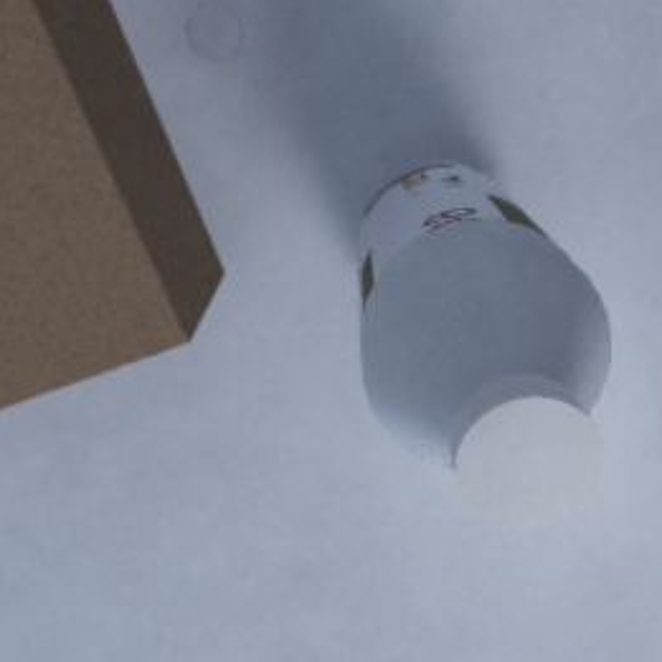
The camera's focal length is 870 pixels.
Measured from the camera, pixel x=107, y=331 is 0.288 meters away.
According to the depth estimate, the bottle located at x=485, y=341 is 0.198 meters from the camera.
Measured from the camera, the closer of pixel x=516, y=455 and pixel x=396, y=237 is pixel x=516, y=455.
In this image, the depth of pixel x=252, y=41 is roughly 0.351 meters.
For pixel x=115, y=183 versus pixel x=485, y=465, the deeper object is pixel x=115, y=183.
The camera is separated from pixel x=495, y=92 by 0.354 meters.
